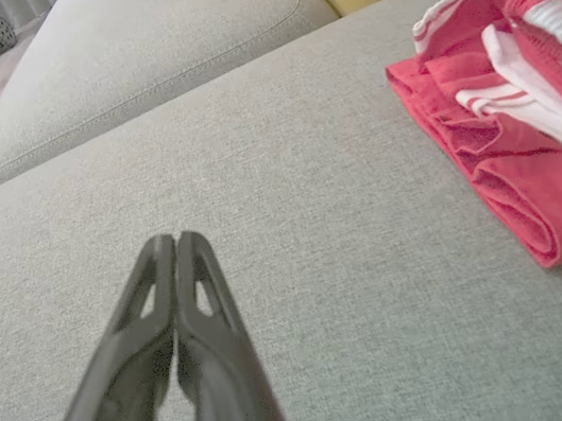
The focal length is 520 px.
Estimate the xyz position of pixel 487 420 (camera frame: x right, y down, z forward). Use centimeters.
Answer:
(6.4, 6.7, 18.2)

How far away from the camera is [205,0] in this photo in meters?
0.704

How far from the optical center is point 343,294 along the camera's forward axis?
229 millimetres

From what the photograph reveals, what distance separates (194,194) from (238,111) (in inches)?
3.51

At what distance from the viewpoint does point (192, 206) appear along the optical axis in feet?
1.008

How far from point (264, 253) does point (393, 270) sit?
61mm

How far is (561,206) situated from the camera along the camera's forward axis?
210 millimetres

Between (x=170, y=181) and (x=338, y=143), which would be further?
(x=170, y=181)

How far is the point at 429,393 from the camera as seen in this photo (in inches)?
7.57

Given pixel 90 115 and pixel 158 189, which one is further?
pixel 90 115

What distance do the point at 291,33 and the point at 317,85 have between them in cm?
29.3

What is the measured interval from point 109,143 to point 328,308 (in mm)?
291

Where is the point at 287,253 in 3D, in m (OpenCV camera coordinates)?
(0.002, 0.021, 0.254)

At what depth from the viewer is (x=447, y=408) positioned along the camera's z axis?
188 mm

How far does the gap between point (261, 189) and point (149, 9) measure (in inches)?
22.76

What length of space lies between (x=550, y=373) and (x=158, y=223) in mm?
203

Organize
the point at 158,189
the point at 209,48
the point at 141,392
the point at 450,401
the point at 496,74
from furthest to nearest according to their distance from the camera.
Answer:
the point at 209,48 > the point at 158,189 > the point at 496,74 > the point at 450,401 > the point at 141,392

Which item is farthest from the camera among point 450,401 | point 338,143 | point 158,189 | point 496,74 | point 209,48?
point 209,48

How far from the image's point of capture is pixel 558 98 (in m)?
0.243

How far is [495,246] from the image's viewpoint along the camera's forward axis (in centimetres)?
22.4

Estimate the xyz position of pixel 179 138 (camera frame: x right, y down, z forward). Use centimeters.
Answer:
(-7.5, -5.4, 38.1)

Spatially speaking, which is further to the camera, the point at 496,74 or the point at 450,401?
the point at 496,74

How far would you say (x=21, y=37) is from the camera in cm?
314.7
